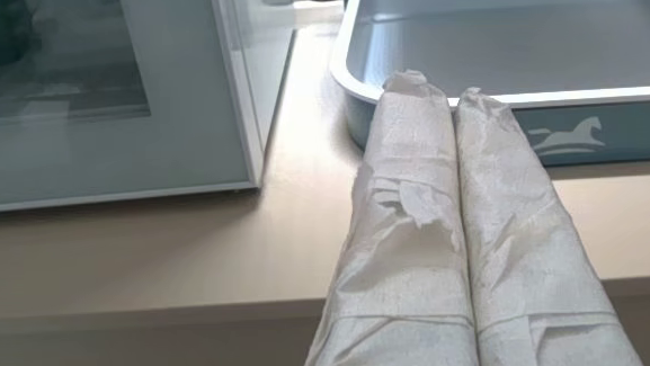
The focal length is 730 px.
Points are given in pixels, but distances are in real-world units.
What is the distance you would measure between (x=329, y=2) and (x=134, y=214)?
0.44m

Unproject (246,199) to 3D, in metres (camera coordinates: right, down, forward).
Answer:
(-0.057, 0.012, 0.550)

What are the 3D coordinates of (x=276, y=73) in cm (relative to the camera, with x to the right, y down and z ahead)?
(-4.2, -9.7, 65.2)

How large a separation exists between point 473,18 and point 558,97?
31.8 cm

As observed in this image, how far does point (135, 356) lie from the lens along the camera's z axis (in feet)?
1.63

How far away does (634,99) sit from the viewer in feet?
1.66

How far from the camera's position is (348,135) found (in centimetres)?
60.8

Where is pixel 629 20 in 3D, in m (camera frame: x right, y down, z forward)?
(0.326, -0.174, 0.758)

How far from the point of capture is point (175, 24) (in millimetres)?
482

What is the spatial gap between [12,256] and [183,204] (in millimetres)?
119

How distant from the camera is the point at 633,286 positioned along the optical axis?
438 mm

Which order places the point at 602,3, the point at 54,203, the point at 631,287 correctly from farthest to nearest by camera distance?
1. the point at 602,3
2. the point at 54,203
3. the point at 631,287

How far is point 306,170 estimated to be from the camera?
0.57m

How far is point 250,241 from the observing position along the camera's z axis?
507 millimetres

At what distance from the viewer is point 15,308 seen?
0.49m

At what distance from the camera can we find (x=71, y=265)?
51.2 centimetres

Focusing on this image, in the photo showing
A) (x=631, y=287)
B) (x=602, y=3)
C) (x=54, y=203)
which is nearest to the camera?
(x=631, y=287)

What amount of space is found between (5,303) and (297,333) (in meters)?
0.19

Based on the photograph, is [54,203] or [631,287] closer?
[631,287]

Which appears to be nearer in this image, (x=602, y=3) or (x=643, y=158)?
(x=643, y=158)

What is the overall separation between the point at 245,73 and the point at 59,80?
0.12 m

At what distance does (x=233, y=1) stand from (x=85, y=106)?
0.13 meters

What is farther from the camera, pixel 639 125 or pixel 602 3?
pixel 602 3
